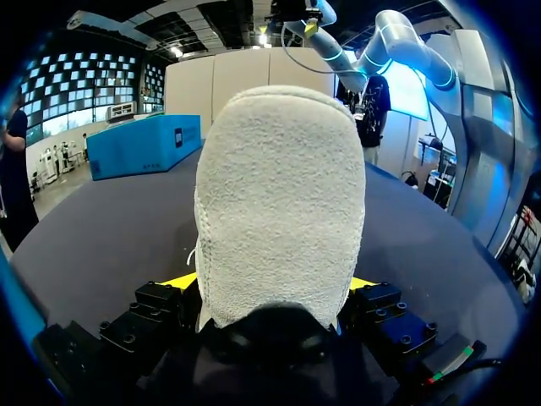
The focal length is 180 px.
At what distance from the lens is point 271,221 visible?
0.051m

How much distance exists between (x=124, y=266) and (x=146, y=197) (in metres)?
0.168

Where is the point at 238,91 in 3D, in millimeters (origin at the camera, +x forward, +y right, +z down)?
(1929, -386, -1482)

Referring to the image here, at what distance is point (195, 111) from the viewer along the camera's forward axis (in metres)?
2.103

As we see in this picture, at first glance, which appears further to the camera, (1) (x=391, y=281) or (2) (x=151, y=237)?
(2) (x=151, y=237)

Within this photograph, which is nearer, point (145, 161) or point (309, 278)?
point (309, 278)

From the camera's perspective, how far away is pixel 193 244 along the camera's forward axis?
6.64 inches

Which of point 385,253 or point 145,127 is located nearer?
point 385,253

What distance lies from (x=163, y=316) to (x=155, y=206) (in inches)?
8.90

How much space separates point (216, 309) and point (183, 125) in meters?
0.549

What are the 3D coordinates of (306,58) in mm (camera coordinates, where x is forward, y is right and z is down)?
(1568, 452, -1790)

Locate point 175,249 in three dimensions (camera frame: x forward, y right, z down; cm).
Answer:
(15.8, -9.4, 4.2)

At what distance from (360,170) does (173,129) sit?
1.585ft

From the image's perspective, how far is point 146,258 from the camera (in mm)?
141

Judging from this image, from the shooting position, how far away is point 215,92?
1.964 m

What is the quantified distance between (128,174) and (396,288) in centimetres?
54.3

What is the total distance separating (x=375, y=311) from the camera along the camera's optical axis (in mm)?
54

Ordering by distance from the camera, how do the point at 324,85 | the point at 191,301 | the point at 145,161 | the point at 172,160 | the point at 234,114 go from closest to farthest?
the point at 234,114 → the point at 191,301 → the point at 145,161 → the point at 172,160 → the point at 324,85

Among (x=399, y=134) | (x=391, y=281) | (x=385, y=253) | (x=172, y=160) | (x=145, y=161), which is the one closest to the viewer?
(x=391, y=281)

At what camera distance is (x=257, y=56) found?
1653 mm

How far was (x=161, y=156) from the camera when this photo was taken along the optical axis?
0.358 metres

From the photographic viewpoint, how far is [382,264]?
0.147m

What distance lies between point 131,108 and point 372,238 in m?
4.099
